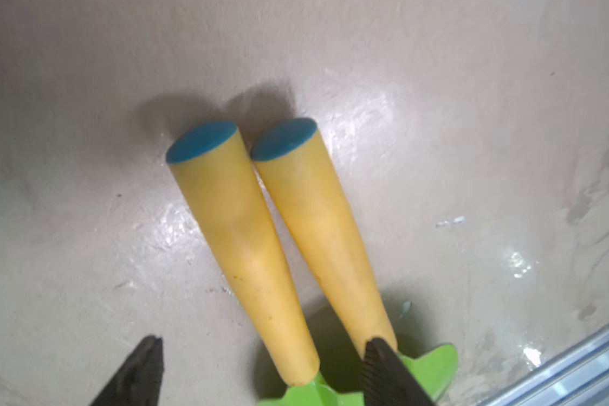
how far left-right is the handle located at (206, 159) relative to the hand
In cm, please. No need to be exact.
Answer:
left: 2 cm
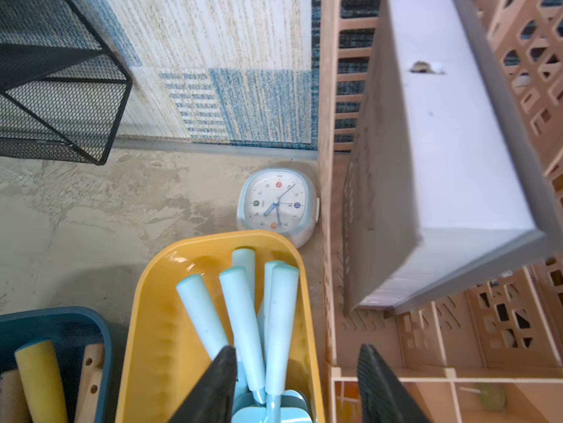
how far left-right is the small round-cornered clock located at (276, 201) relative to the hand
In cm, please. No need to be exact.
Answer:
left: 3 cm
